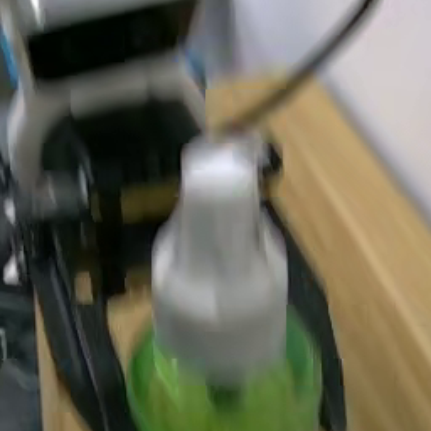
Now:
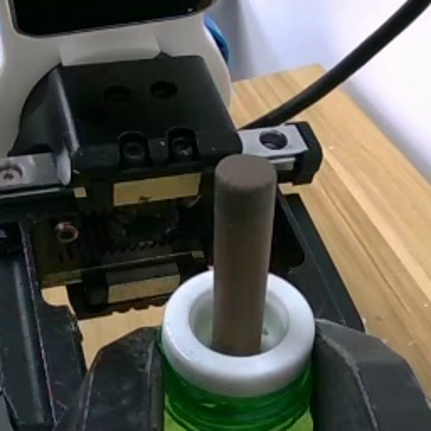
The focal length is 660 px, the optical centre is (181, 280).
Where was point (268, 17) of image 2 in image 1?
[259, 16]
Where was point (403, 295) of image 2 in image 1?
[363, 283]
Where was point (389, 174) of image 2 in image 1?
[359, 175]
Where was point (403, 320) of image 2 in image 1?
[362, 305]
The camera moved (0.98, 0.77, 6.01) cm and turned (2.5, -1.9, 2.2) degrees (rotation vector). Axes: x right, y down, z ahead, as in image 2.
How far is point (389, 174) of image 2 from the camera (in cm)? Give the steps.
In image 1: (359, 175)
Lens distortion: small
Without the rotation = (359, 175) rotated by (-2.5, 1.9, -2.2) degrees = (378, 196)
Shift in y = 196 − 174 = 22 px
Pixels from centre = 196 − 280 = -84 px
Depth = (focal length × move down − pixels from centre × move ahead) ÷ shift = (660 × 0.77 − (-84) × 6.01) ÷ 22 = (508.2 − (-504.84)) ÷ 22 = 1013.04 ÷ 22 = 46.0 cm
